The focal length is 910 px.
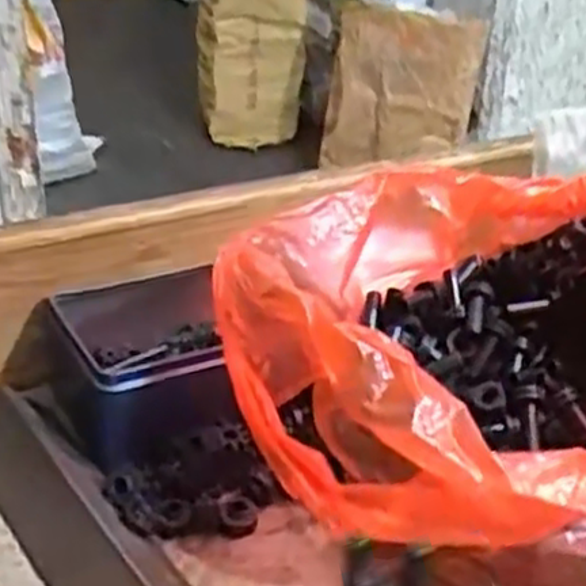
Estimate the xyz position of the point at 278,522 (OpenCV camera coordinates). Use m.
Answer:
(-0.006, 0.112, 0.450)

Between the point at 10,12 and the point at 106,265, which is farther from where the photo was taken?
the point at 10,12

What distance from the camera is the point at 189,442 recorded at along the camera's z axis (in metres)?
0.471

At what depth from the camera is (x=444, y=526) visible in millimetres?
355

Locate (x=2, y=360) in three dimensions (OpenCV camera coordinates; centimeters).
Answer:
(-16.3, 3.8, 52.9)

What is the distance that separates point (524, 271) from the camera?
0.559 meters

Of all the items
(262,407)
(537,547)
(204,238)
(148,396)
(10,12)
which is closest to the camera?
(537,547)

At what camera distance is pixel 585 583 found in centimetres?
36.5

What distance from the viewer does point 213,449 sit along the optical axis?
0.471 metres

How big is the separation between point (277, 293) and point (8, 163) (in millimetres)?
2116

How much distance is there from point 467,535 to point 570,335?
21.3 centimetres

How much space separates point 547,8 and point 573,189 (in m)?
2.434

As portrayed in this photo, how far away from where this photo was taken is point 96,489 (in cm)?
45.2

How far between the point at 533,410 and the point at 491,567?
144mm

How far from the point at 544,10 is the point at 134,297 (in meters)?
2.503

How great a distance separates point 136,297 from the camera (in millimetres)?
543

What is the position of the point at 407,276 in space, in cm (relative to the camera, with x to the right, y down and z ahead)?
(7.1, -1.1, 55.5)

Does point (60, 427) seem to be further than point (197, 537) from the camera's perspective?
Yes

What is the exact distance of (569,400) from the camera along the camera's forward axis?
19.48 inches

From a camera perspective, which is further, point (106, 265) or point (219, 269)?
point (106, 265)

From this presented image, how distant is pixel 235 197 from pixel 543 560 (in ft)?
0.960

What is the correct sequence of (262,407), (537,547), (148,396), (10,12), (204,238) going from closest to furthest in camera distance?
(537,547) < (262,407) < (148,396) < (204,238) < (10,12)

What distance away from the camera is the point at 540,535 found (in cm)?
34.2
